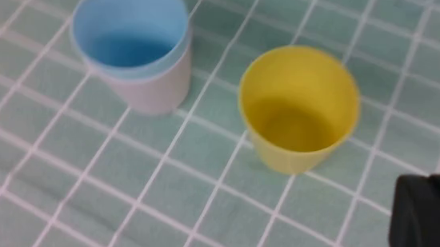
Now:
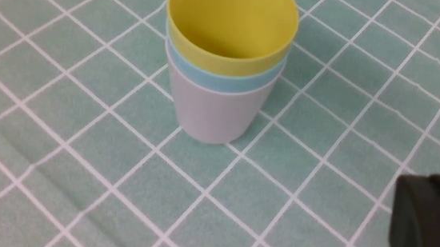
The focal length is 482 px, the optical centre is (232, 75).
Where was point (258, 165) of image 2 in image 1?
[204, 121]
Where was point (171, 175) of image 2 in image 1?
[130, 151]
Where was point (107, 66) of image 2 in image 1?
[51, 69]
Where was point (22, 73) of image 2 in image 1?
out of view
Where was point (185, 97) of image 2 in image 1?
[115, 89]
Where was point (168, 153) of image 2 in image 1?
[123, 133]
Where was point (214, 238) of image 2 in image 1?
[178, 194]
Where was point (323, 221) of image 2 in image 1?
hidden
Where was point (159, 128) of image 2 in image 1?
[111, 113]
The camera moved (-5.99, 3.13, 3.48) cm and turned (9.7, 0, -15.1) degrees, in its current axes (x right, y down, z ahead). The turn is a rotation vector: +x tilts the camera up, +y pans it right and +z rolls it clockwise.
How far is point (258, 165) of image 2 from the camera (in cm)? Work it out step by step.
In image 1: (204, 121)
Lens distortion: small
Corrected for the turn = (204, 121) rotated by (-9.7, 0, 15.1) degrees = (181, 195)
Disparity in x = 181 - 258 = -77 px
Pixels from centre = 181 - 232 = -51 px
Depth = (focal length × move right - pixels from centre × move ahead) / disparity = (482 × (-5.99) - (-51) × 3.48) / (-77) = (-2887.18 - (-177.48)) / (-77) = -2709.7 / (-77) = 35.2 cm
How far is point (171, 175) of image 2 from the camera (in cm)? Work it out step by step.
In image 1: (130, 151)
Lens distortion: small
Corrected for the turn = (130, 151) rotated by (-9.7, 0, 15.1) degrees = (98, 206)
Disparity in x = 98 - 171 = -73 px
Pixels from centre = 98 - 232 = -134 px
Depth = (focal length × move right - pixels from centre × move ahead) / disparity = (482 × (-5.99) - (-134) × 3.48) / (-73) = (-2887.18 - (-466.32)) / (-73) = -2420.86 / (-73) = 33.2 cm
